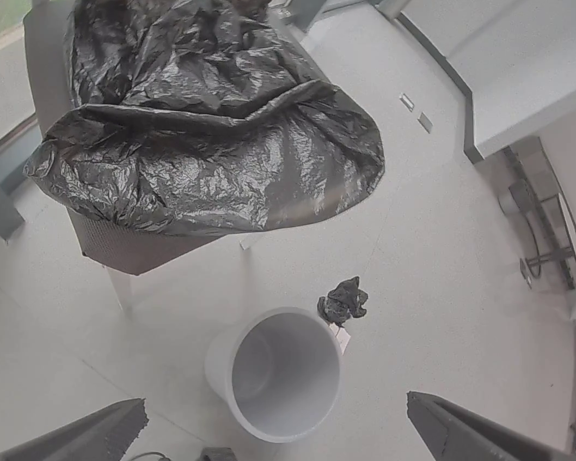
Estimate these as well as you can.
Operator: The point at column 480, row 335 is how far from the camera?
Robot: About 119.9 centimeters
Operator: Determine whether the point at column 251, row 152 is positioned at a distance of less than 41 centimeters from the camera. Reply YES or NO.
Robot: YES
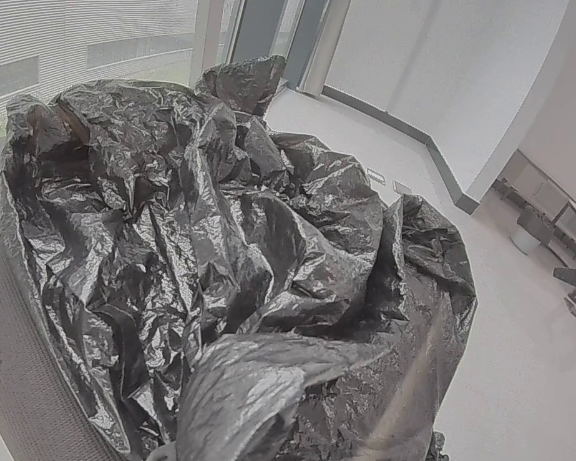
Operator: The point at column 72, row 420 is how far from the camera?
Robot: About 9.6 centimeters
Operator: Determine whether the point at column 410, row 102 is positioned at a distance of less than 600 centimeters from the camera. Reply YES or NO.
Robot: YES
